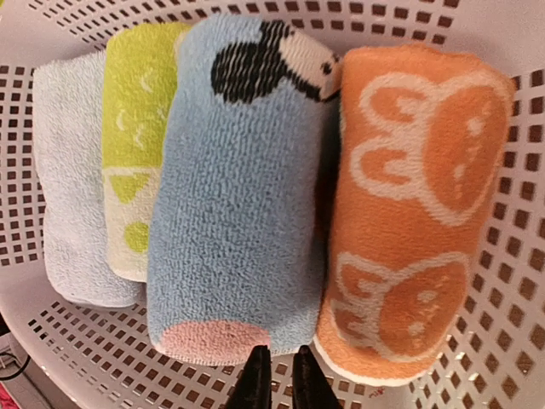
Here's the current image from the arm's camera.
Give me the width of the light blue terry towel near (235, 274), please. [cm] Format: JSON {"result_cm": 5.4}
